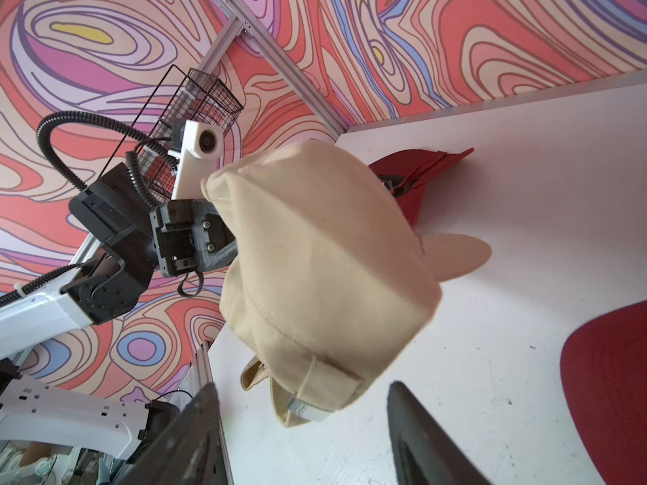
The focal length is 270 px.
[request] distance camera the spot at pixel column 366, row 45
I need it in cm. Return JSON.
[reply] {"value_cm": 54.6}
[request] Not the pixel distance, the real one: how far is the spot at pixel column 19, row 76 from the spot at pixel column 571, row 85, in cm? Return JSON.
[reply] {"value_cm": 93.9}
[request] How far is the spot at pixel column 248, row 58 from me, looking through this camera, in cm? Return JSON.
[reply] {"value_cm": 68.6}
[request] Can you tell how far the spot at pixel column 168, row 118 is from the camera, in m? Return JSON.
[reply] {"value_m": 0.603}
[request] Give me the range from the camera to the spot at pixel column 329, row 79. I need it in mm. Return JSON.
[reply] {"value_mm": 698}
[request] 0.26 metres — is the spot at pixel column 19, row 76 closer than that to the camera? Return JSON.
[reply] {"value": false}
